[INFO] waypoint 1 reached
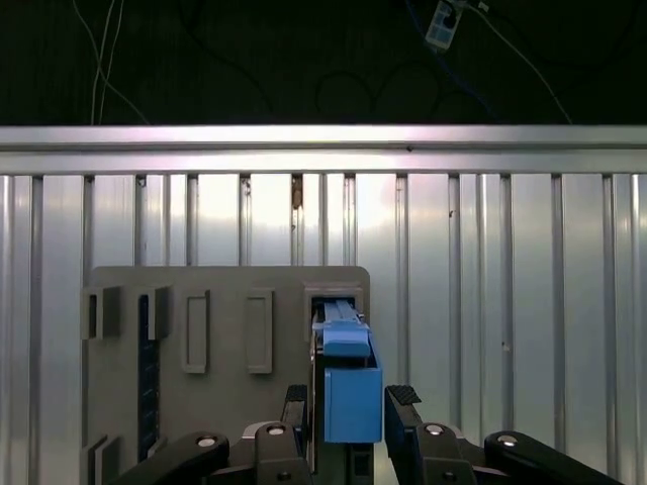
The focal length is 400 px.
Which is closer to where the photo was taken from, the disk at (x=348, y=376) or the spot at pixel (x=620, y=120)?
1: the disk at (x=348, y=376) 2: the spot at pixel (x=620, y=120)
1
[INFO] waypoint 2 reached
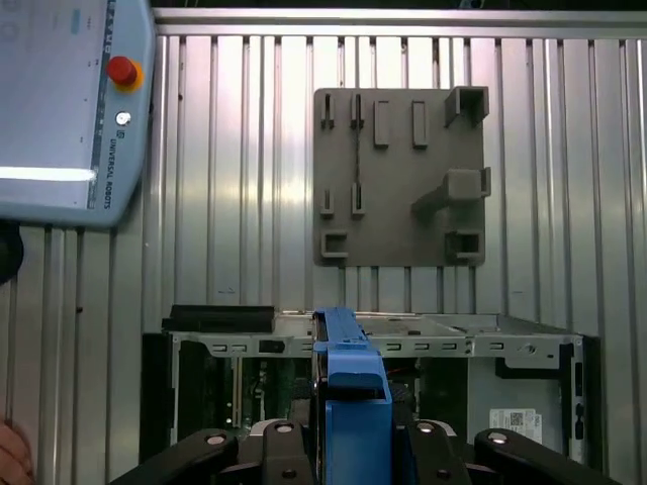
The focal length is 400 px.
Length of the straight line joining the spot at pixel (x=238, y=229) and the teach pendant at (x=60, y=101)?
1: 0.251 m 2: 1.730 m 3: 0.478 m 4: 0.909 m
1
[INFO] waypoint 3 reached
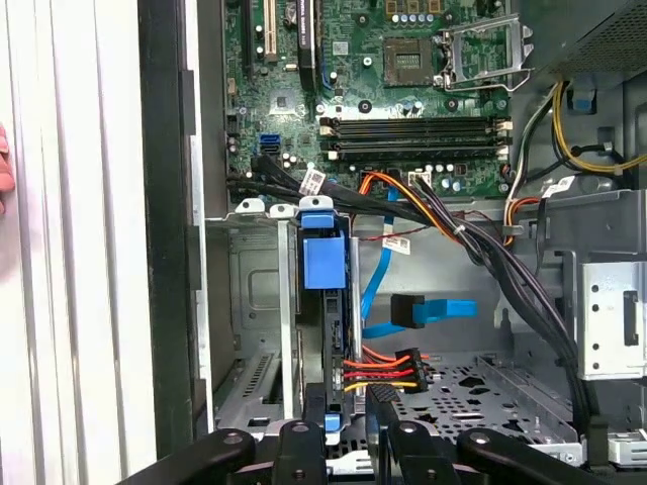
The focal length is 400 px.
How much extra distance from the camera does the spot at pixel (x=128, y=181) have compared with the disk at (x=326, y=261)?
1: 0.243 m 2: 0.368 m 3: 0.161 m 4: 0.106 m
3
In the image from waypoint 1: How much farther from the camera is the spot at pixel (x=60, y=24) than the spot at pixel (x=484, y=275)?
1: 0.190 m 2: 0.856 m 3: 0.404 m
2
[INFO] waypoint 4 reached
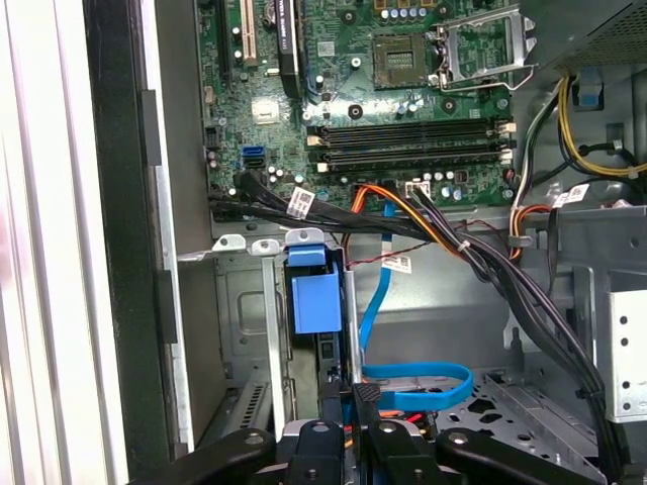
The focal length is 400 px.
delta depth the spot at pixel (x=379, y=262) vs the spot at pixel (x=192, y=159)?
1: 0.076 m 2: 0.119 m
1
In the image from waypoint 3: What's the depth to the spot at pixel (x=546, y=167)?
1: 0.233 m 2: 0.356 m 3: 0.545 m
2
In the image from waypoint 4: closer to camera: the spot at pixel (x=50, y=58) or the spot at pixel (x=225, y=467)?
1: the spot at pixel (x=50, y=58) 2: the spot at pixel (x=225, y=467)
2
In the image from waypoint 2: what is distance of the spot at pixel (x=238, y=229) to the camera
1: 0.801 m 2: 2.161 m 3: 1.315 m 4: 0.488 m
4
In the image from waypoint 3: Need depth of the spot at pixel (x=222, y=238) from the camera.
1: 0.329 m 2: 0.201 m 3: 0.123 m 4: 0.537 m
1
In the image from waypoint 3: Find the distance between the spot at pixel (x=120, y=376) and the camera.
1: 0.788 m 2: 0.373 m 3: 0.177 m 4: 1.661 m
2
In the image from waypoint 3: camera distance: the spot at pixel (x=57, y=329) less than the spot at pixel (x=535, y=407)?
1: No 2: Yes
1
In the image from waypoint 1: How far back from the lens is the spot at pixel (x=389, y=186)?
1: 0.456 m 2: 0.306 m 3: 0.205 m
2
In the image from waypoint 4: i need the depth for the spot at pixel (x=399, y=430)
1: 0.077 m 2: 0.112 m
2
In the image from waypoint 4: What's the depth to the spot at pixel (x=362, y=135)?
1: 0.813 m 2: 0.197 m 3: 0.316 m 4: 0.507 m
3
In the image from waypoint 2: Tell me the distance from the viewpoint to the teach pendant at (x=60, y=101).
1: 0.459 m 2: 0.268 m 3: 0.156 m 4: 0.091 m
1
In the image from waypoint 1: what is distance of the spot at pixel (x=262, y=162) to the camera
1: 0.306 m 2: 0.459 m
1
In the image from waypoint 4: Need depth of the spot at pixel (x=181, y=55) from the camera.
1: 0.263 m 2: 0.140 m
1
